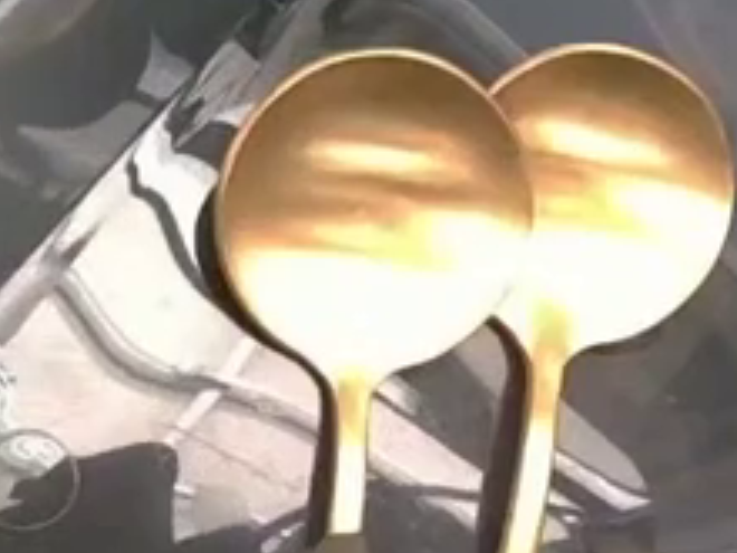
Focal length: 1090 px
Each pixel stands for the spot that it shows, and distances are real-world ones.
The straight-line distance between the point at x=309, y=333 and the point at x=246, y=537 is 0.03 m.
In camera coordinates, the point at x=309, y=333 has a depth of 0.14 m.
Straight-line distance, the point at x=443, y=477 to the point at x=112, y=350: 0.05 m.
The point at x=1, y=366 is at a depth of 0.14 m.
